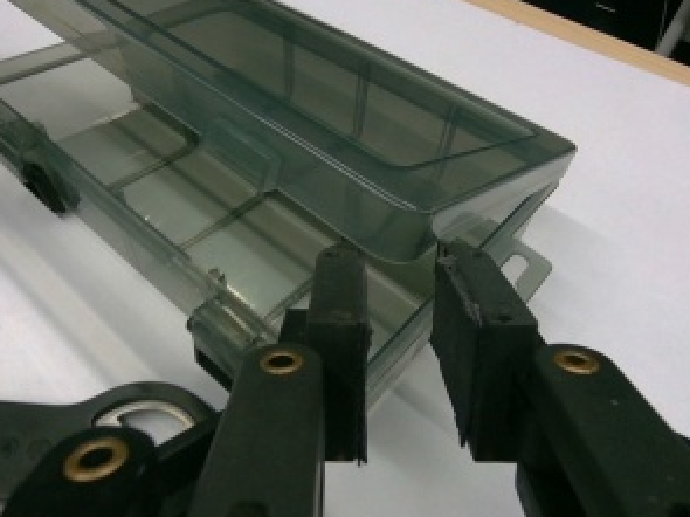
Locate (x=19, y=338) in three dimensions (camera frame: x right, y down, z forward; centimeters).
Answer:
(-10.7, 2.6, 17.0)

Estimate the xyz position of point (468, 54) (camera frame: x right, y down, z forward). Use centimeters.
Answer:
(8.2, -13.5, 33.2)

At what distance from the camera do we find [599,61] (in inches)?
13.49

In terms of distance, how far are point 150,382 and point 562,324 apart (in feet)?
0.481

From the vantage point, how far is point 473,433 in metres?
0.078

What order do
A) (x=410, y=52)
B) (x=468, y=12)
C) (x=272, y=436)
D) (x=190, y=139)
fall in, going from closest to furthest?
(x=272, y=436) < (x=190, y=139) < (x=410, y=52) < (x=468, y=12)

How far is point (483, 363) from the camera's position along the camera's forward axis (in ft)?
0.242

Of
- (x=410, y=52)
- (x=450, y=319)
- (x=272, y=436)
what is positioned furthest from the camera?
(x=410, y=52)

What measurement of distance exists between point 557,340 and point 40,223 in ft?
0.674

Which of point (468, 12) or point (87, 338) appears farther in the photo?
point (468, 12)

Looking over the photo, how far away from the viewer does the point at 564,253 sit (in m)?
0.216

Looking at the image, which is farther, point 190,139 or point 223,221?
point 190,139

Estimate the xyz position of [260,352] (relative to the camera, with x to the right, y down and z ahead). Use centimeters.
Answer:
(-1.2, 1.3, 7.1)

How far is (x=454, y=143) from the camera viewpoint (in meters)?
0.212

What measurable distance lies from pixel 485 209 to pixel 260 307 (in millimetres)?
89

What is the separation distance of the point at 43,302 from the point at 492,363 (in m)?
0.165

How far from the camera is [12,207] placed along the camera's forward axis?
20.8 cm

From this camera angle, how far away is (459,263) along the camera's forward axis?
0.296 feet

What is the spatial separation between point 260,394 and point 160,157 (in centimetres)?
19.7

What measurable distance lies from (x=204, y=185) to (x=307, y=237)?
0.054 meters

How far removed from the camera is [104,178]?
0.730 ft

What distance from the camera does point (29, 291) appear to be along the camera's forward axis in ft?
0.597

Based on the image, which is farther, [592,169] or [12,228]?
[592,169]
